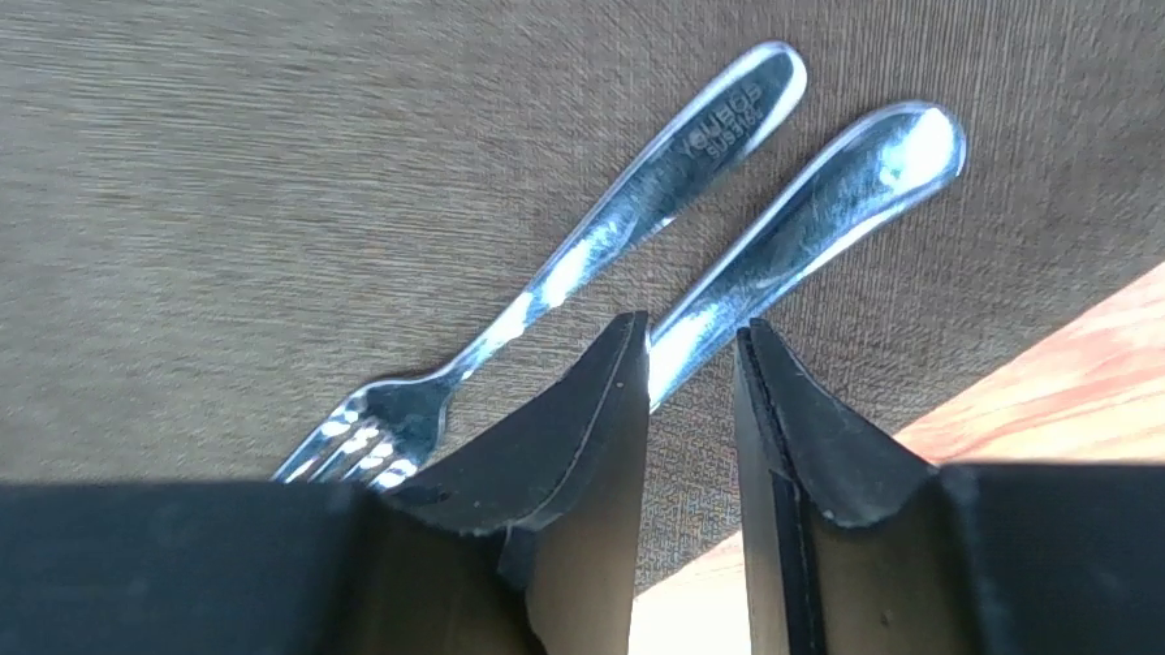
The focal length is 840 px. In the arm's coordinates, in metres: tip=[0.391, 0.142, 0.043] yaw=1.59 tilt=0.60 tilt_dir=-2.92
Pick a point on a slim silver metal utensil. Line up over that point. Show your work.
Slim silver metal utensil: at (890, 162)
Going straight down, the gripper lands at: (705, 293)
Offset right in the image ≈ 0.036 m
Offset up in the image ≈ 0.027 m
Image right, in the arm's axes = (cos(yaw), sin(yaw)) = (cos(1.59), sin(1.59)) = (-0.019, 1.000)
Image up, in the arm's axes = (-sin(yaw), cos(yaw)) = (-1.000, -0.019)
Move = offset right * image right + offset up * image up = 0.036 * (-0.019, 1.000) + 0.027 * (-1.000, -0.019) = (-0.028, 0.035) m
New position = tip + move = (0.391, 0.142) + (-0.028, 0.035) = (0.363, 0.177) m
Length of the move = sqrt((-0.028)^2 + 0.035^2) = 0.045 m
Lined up before the move (within 0.02 m)? 0.045 >= 0.02, so no
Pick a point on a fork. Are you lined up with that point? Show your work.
Fork: at (370, 444)
Going straight down, the gripper lands at: (705, 293)
Offset right in the image ≈ -0.079 m
Offset up in the image ≈ -0.042 m
Image right, in the arm's axes = (cos(yaw), sin(yaw)) = (cos(1.59), sin(1.59)) = (-0.019, 1.000)
Image up, in the arm's axes = (-sin(yaw), cos(yaw)) = (-1.000, -0.019)
Move = offset right * image right + offset up * image up = -0.079 * (-0.019, 1.000) + (-0.042) * (-1.000, -0.019) = (0.044, -0.078) m
New position = tip + move = (0.391, 0.142) + (0.044, -0.078) = (0.435, 0.064) m
Length of the move = sqrt(0.044^2 + (-0.078)^2) = 0.090 m
Lined up (within 0.02 m)? 0.090 >= 0.02, so no
